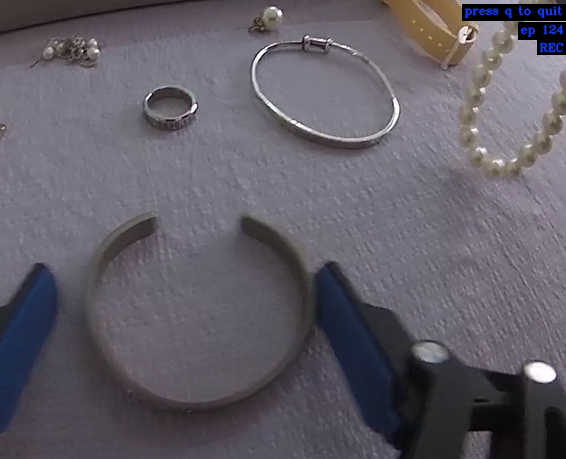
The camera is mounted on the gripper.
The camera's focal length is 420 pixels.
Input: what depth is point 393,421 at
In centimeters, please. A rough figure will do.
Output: 7
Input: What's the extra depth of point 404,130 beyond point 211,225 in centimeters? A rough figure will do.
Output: 4
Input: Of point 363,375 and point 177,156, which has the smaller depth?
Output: point 363,375
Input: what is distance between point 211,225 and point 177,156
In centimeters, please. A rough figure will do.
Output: 3
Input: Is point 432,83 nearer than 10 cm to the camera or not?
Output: nope
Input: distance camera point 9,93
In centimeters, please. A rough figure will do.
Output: 15
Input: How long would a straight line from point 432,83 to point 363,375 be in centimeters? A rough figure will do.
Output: 17
